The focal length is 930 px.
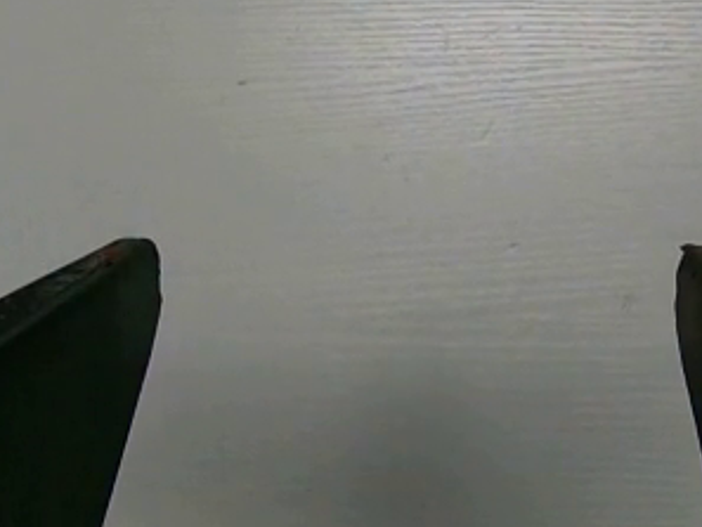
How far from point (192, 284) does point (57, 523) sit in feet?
0.838

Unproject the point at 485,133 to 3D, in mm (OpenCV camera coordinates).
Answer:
(52, -50, 355)

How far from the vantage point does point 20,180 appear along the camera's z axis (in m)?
0.382

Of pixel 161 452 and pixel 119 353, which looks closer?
pixel 119 353

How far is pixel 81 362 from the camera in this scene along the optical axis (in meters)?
0.128

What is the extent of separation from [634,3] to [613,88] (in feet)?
0.112

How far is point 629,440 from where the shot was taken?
35.8cm

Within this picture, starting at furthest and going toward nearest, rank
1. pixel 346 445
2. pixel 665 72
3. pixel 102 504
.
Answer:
pixel 346 445
pixel 665 72
pixel 102 504

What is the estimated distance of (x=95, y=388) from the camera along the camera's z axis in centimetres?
13.3

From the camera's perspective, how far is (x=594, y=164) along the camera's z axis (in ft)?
1.149

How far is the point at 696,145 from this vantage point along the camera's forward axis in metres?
0.344

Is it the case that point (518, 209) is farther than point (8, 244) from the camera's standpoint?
No

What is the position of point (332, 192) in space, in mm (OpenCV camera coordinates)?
(-7, -28, 365)

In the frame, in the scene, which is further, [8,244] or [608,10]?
[8,244]

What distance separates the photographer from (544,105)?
35.1 cm

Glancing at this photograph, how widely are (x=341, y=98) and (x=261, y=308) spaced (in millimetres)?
88

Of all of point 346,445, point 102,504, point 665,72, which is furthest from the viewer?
point 346,445

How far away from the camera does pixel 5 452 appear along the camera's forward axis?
10.9 cm

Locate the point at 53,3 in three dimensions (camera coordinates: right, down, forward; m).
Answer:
(-0.118, -0.104, 0.374)

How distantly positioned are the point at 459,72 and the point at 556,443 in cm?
14.9

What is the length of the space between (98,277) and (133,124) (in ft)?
0.829

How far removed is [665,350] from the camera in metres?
0.353

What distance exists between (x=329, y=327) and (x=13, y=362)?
26.3cm
